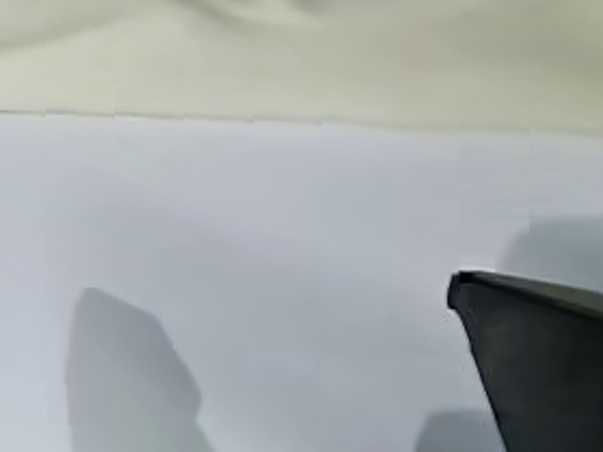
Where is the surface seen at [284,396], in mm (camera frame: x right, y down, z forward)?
(-4, 39, 146)

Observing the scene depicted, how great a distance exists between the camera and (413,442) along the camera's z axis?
0.139 m

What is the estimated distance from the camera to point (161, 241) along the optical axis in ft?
0.552

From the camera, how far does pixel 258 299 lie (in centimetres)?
15.8

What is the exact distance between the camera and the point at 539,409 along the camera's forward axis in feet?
0.279

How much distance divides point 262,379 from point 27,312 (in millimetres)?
67

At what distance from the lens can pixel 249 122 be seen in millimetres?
181

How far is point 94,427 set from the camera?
0.148m

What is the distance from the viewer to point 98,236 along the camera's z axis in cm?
17.1

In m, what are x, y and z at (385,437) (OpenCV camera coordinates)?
(0.017, 0.045, 0.139)

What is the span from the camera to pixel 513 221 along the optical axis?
0.161 m

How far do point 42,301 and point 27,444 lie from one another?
0.037 meters

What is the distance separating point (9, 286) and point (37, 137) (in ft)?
0.156

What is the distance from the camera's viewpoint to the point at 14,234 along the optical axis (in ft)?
0.574

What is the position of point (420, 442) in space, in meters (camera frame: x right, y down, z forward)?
(0.024, 0.045, 0.139)

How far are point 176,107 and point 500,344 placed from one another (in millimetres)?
121

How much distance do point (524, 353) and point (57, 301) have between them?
11.9 centimetres
